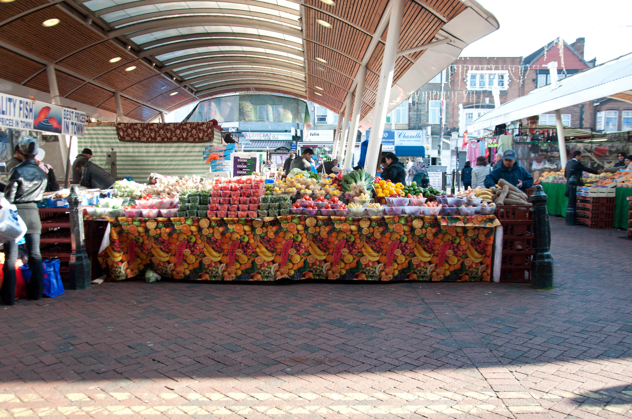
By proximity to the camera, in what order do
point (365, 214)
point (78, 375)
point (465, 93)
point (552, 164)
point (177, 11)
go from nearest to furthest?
point (78, 375) < point (365, 214) < point (177, 11) < point (552, 164) < point (465, 93)

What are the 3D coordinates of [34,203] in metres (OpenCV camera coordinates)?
(-3.37, -0.07, 5.17)

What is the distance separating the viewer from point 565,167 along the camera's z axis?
48.3ft

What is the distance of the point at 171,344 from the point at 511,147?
19.2 meters

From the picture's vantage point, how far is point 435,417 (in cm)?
272

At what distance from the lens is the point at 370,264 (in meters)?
5.91

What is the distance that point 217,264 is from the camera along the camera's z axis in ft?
19.6

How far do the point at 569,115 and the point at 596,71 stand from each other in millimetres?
21466

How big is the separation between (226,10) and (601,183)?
10959 mm

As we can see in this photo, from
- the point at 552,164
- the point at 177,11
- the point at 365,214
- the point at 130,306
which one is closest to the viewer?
the point at 130,306

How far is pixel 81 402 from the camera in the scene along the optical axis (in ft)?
9.42

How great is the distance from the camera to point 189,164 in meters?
13.3

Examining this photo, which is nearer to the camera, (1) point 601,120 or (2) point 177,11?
(2) point 177,11

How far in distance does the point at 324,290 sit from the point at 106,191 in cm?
408

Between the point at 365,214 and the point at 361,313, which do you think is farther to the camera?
the point at 365,214

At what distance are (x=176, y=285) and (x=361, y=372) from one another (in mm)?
3423

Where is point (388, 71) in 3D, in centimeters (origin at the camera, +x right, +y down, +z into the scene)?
(144, -271, 851)

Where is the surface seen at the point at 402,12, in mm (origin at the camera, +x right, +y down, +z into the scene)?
(1590, -3618, 7938)

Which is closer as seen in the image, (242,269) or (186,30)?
(242,269)

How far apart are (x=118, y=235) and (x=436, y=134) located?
122 feet

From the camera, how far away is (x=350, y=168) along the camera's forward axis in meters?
12.3

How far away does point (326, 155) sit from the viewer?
1518 inches

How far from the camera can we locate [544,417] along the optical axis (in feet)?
8.83
